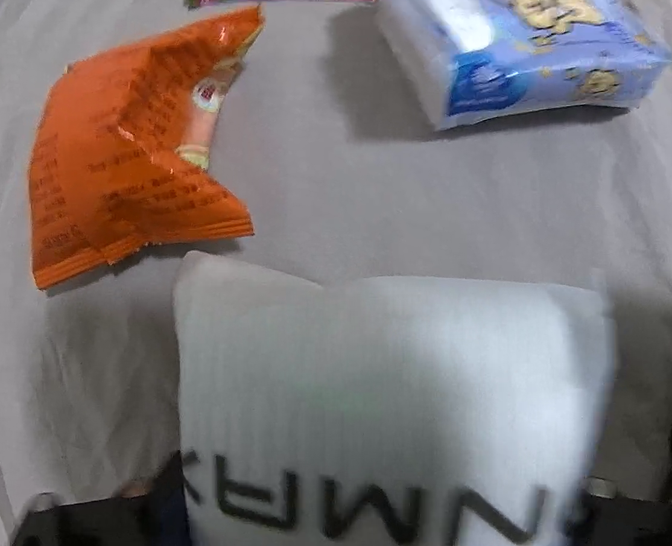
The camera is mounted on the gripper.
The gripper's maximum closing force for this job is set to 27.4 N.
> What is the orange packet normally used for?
Holding a packaged product, likely food.
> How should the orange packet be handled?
Grip it gently to avoid crushing it.
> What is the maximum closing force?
27.4 N
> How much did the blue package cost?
Can't tell from the photo.
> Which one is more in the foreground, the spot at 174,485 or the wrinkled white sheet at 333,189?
It looks like the spot at 174,485 is nearer.
